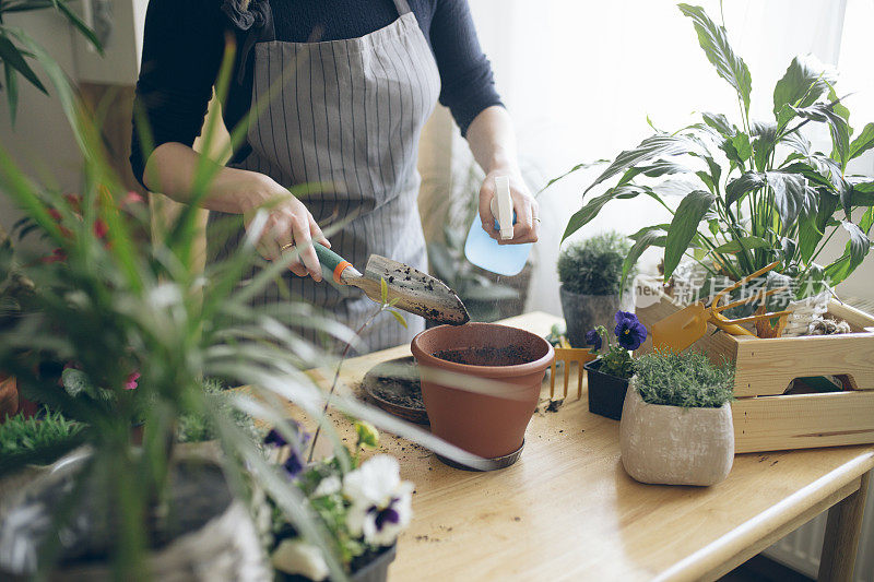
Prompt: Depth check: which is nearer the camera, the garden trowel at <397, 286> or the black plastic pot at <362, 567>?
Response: the black plastic pot

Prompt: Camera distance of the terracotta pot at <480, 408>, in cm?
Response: 90.2 cm

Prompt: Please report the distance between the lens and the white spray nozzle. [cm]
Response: 114.0 cm

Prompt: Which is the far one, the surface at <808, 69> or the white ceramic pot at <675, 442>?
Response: the surface at <808, 69>

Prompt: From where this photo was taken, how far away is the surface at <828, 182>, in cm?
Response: 99.6 cm

